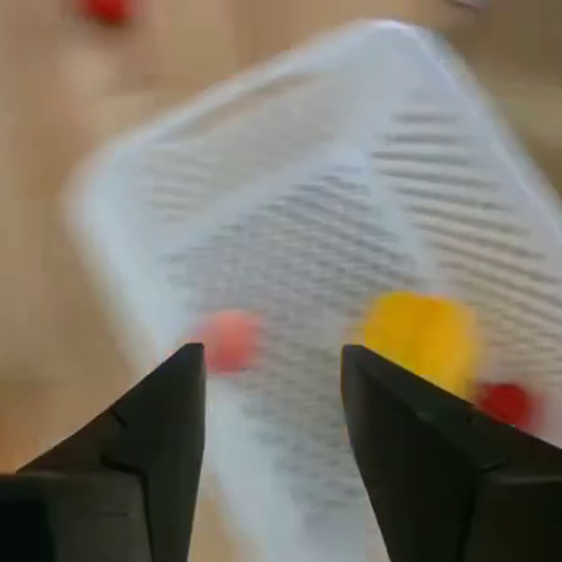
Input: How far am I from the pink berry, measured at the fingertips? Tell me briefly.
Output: That's about 13.7 centimetres.
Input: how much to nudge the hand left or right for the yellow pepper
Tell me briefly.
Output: About 6.8 centimetres right, I think.
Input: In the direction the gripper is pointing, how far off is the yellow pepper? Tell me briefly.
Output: Roughly 10.3 centimetres.
